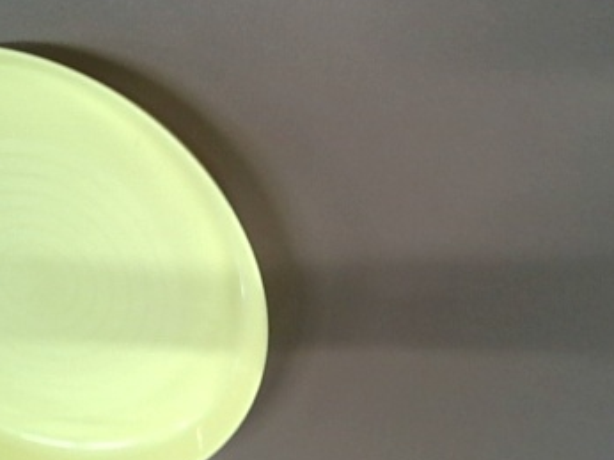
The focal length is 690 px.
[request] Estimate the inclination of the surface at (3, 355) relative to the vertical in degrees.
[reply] 89°.
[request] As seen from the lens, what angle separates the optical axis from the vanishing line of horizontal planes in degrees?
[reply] 64°.
